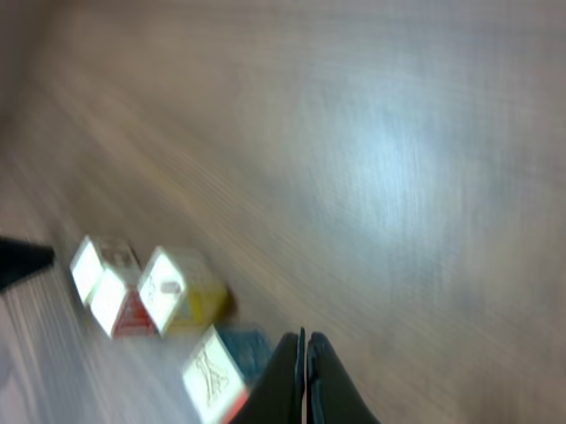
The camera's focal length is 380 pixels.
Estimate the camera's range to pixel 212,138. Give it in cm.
Around 24.4 centimeters

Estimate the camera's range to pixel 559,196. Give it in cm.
Around 12.3 centimeters

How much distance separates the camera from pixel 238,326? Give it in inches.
Around 8.0 inches

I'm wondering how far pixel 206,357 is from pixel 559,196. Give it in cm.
Around 15.2 centimeters

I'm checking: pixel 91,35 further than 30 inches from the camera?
No

